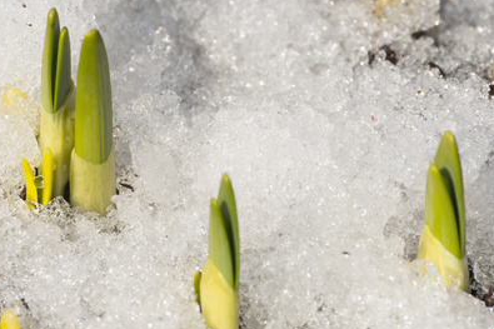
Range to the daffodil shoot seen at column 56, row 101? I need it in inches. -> Roughly 12.2 inches.
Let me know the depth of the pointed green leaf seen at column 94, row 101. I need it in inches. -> The camera is 11.7 inches from the pointed green leaf seen at column 94, row 101.
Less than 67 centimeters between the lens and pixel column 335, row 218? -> yes
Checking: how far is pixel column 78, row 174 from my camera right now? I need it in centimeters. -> I'd estimate 32.3 centimeters.
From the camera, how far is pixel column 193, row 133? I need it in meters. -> Its depth is about 0.369 meters.
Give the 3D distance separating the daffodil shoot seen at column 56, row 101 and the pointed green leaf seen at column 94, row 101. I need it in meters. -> About 0.018 meters apart.
